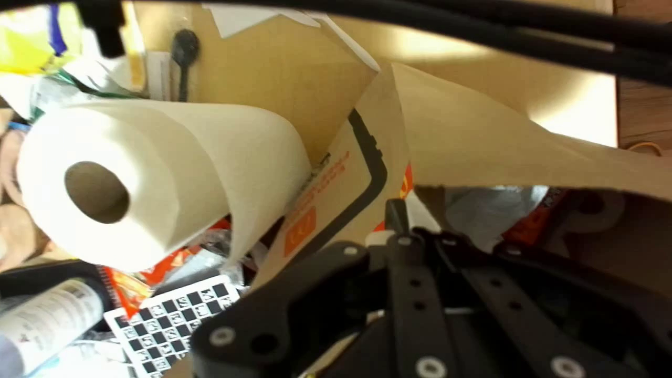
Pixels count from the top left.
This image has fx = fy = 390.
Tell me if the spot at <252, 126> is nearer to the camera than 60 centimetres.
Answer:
Yep.
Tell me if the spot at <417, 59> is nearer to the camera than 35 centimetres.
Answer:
Nope.
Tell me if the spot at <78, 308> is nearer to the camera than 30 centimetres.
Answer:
Nope.
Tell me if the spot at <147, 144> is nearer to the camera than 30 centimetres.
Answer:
Yep.
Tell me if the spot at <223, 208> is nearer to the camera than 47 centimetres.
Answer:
Yep.
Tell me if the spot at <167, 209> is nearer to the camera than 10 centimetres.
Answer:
Nope.
